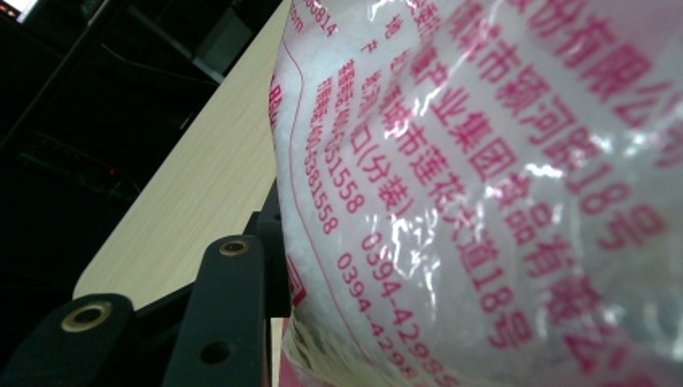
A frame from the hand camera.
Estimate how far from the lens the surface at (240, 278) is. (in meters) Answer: ~0.077m
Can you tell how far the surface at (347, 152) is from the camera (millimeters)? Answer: ~69mm
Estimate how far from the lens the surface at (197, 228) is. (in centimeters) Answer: ~33.2cm
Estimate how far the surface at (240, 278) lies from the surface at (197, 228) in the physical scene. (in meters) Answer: ~0.279m
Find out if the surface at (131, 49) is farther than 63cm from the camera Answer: Yes
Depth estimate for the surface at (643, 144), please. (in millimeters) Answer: ~42mm
